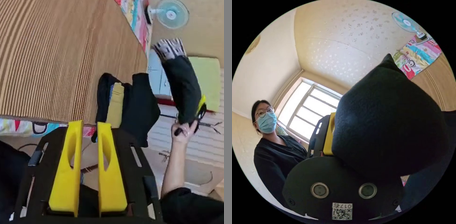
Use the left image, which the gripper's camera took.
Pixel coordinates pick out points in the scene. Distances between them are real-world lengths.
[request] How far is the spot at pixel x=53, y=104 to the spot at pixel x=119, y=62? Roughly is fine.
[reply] 58 cm
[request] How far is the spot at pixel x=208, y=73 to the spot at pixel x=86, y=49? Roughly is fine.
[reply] 250 cm
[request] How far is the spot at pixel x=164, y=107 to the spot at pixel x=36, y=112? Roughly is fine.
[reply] 252 cm
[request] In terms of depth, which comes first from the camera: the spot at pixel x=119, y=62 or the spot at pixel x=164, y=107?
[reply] The spot at pixel x=119, y=62
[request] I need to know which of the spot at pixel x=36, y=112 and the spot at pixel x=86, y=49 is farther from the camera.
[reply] The spot at pixel x=86, y=49
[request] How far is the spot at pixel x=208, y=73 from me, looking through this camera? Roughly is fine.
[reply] 215 cm
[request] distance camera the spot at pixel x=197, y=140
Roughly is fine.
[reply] 230 cm
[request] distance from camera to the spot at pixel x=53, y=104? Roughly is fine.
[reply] 44 cm
